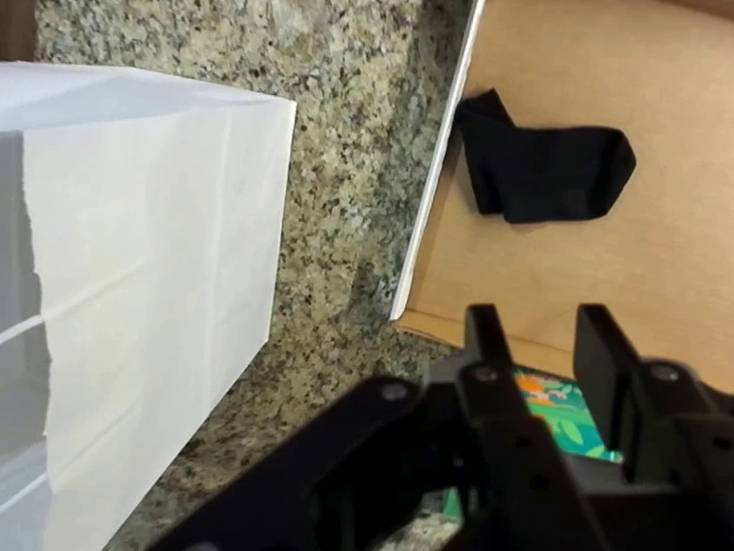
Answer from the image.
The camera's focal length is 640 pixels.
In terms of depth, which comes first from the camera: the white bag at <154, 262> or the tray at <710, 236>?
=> The white bag is closer to the camera.
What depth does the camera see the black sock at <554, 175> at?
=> I'd estimate 539 millimetres.
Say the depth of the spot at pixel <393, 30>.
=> Roughly 537 millimetres from the viewpoint.
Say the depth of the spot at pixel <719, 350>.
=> Close to 566 millimetres.
